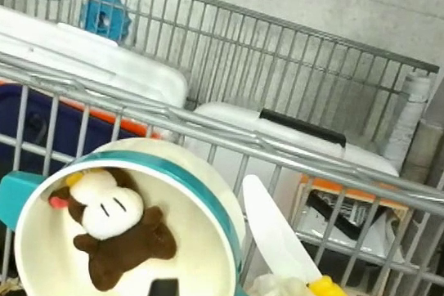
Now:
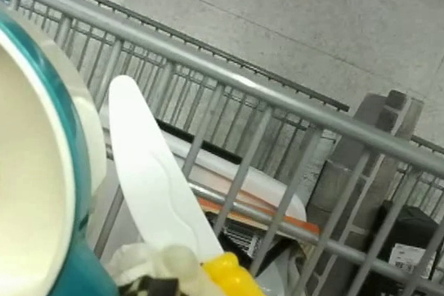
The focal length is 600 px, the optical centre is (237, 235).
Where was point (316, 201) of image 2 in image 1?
[411, 158]
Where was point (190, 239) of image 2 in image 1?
[301, 272]
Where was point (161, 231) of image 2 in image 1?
[282, 268]
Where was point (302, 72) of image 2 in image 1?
[394, 32]
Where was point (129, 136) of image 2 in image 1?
[257, 211]
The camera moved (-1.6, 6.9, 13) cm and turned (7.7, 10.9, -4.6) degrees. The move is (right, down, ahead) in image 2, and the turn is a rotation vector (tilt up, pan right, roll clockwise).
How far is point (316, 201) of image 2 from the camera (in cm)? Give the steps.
Same point in image 1: (411, 158)
Lens distortion: small
Corrected for the turn = (411, 158) rotated by (-7.7, -10.9, 4.6) degrees = (294, 250)
Shift in y = 250 − 201 = 49 px
Pixels from centre = 250 − 235 = 15 px
Depth = (focal length × move down − pixels from centre × move ahead) ÷ shift = (600 × 6.9 − 15 × 13) ÷ 49 = (4140 − 195) ÷ 49 = 3945 ÷ 49 = 80.5 cm
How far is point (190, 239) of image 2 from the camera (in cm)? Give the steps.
Same point in image 1: (301, 272)
Lens distortion: small
Corrected for the turn = (301, 272) rotated by (-7.7, -10.9, 4.6) degrees = (180, 355)
Shift in y = 355 − 239 = 116 px
Pixels from centre = 355 − 235 = 120 px
Depth = (focal length × move down − pixels from centre × move ahead) ÷ shift = (600 × 6.9 − 120 × 13) ÷ 116 = (4140 − 1560) ÷ 116 = 2580 ÷ 116 = 22.2 cm
